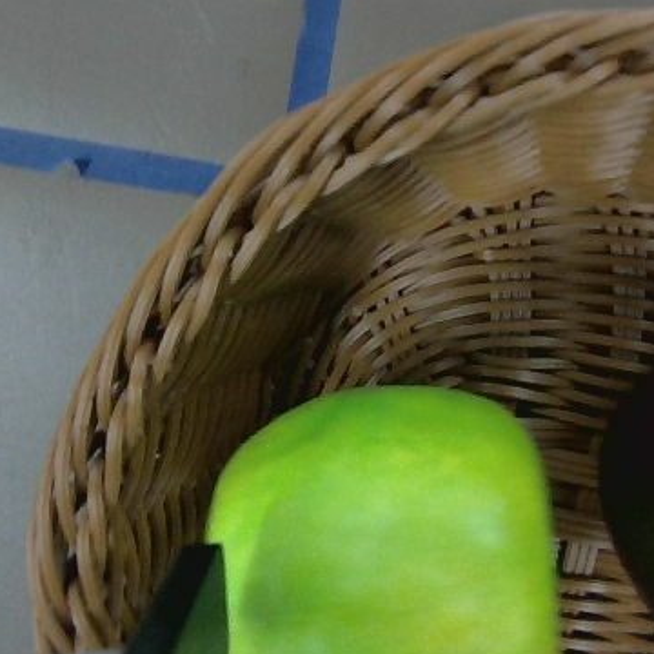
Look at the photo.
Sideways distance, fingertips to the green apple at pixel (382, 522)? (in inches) Left: 0.6 inches
